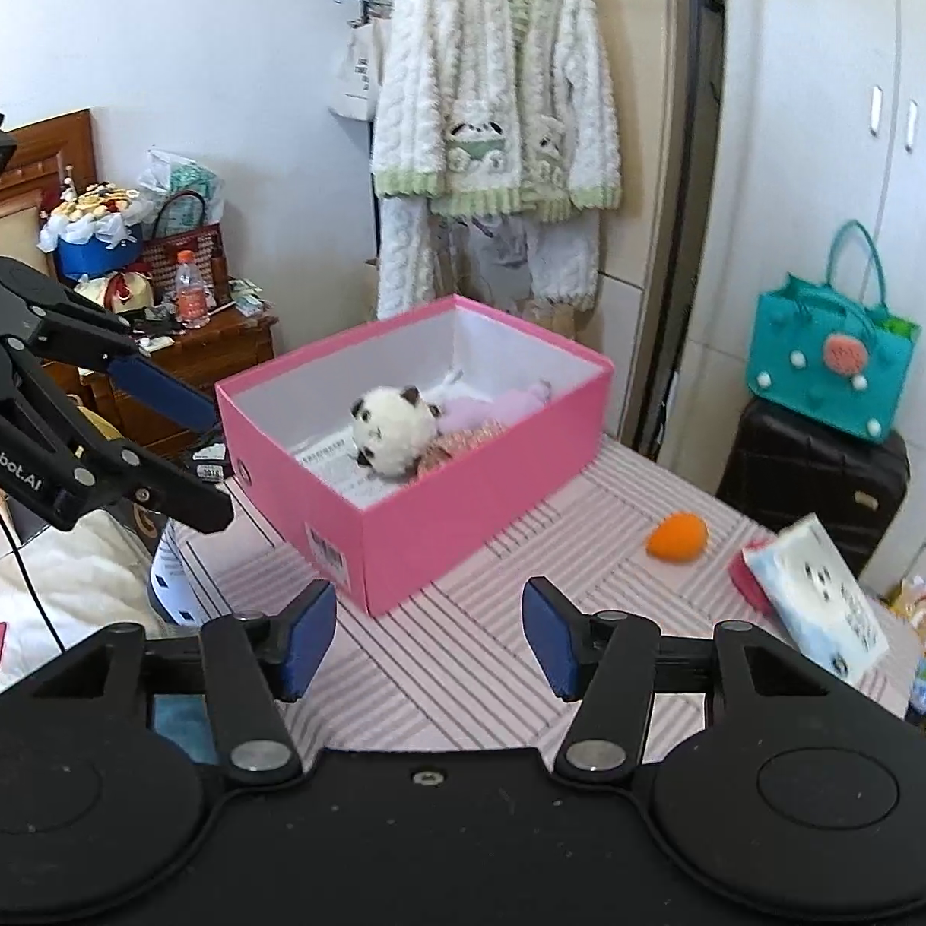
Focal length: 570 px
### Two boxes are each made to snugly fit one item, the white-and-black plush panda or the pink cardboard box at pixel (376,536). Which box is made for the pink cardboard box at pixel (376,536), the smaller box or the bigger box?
The bigger box

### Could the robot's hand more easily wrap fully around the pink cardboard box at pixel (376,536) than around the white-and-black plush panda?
No

